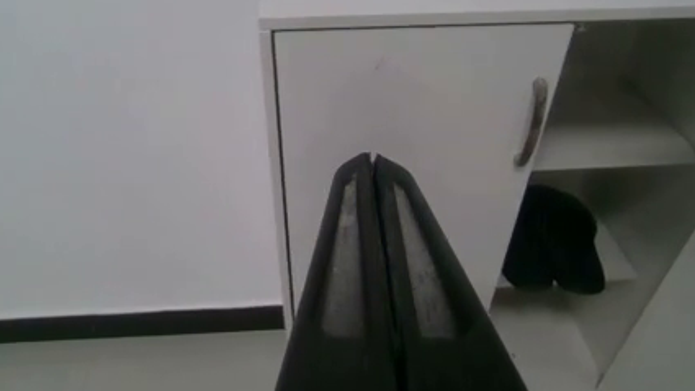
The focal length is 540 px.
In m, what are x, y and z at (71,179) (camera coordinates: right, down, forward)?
(-0.485, -0.029, 0.912)

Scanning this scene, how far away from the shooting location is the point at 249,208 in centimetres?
99.8

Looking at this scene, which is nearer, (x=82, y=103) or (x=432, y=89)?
(x=432, y=89)

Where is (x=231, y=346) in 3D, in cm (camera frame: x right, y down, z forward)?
(-26.2, 33.8, 118.5)

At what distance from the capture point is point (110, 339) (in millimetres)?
1183

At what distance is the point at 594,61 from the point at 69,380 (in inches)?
47.19

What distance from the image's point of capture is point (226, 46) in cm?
79.0

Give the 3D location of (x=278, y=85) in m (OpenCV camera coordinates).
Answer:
(-0.063, -0.099, 0.480)

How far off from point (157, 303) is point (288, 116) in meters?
0.801

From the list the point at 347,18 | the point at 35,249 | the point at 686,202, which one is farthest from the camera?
the point at 35,249

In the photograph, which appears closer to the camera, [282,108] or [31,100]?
[282,108]

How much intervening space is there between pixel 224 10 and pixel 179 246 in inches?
19.33

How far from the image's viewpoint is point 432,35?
18.70 inches

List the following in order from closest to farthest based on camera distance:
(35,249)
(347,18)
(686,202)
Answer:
(347,18) → (686,202) → (35,249)

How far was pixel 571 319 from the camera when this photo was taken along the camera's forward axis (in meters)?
1.084

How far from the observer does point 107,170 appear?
91.1 cm

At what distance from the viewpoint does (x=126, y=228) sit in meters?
0.998

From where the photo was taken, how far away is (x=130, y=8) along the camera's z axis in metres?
0.740

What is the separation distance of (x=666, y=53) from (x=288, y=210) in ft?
2.005

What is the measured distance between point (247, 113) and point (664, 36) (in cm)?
64.0

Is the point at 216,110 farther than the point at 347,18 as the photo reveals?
Yes

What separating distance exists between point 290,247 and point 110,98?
0.433m

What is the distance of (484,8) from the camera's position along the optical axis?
0.473 meters
